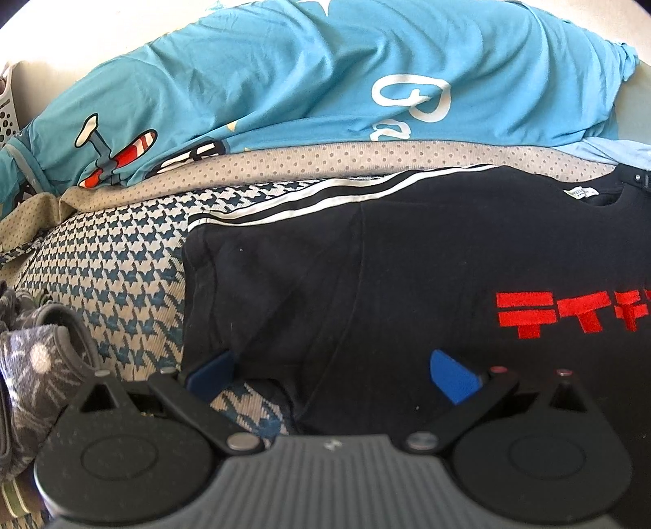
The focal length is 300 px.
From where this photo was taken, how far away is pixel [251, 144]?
~10.1 in.
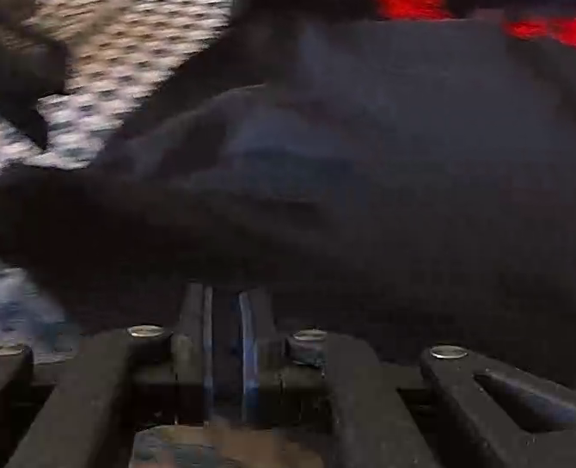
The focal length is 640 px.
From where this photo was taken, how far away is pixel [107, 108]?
~14.4 in.
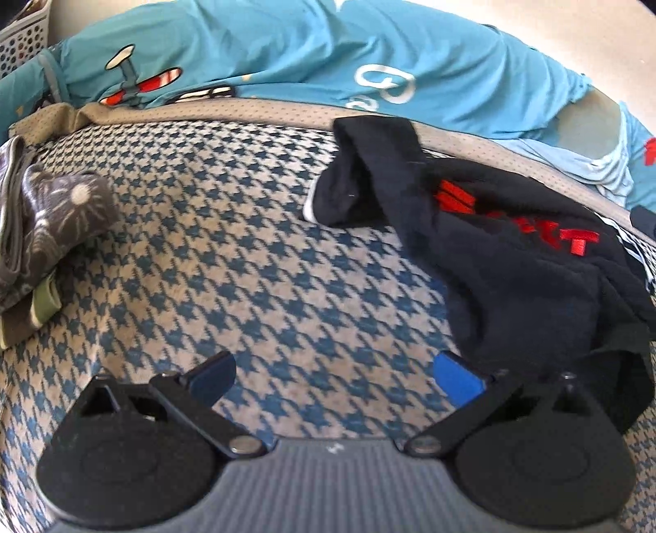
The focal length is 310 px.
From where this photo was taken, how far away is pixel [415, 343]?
~7.7 in.
